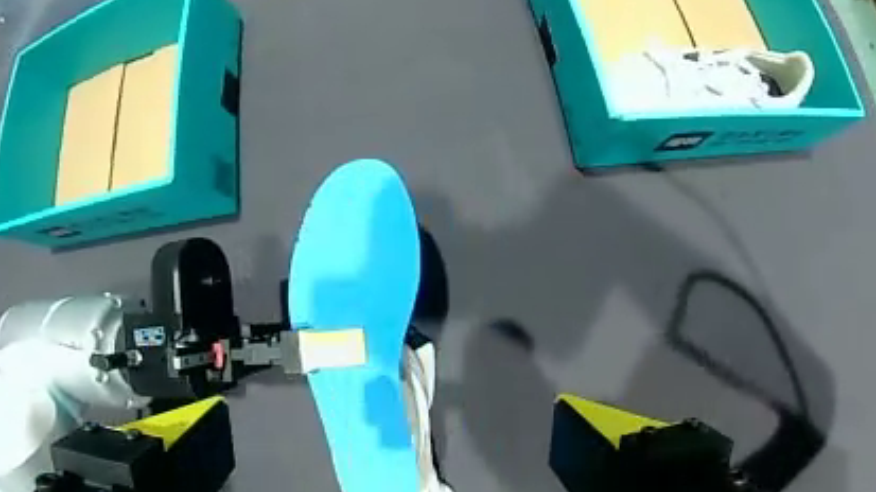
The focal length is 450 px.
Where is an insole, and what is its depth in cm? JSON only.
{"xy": [359, 300], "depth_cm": 28.3}
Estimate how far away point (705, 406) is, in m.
0.401
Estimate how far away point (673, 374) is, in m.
0.415
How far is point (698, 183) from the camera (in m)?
0.438
